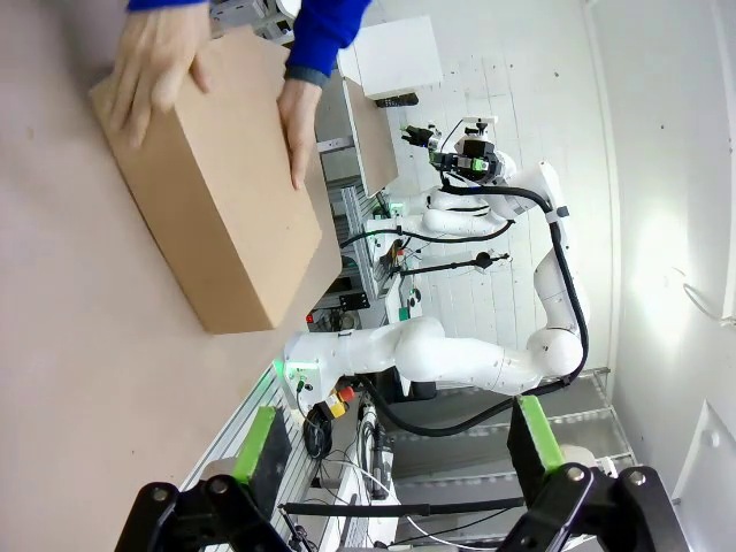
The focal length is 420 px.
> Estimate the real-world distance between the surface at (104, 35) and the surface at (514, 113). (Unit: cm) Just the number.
306.8
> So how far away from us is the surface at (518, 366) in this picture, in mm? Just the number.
873
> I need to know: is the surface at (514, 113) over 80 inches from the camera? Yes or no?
yes
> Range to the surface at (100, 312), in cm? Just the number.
34.8
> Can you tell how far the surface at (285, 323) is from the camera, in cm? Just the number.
74.8
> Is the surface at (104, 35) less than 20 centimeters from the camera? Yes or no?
no
